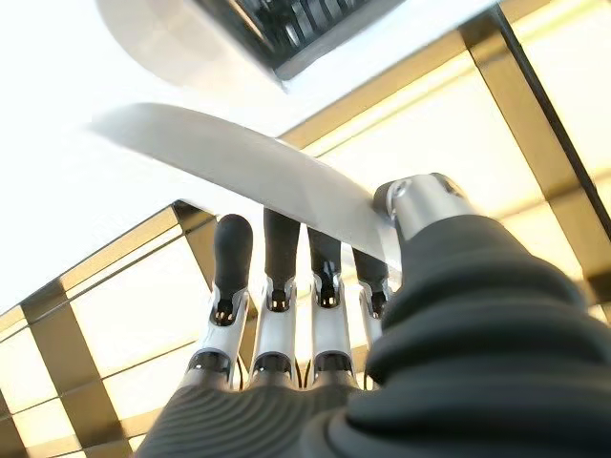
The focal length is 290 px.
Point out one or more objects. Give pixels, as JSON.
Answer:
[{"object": "white plate", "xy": [240, 165]}]

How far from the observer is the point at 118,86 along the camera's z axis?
10.70 inches

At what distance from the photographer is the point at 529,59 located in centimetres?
38.4

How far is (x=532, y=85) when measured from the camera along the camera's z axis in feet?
1.273
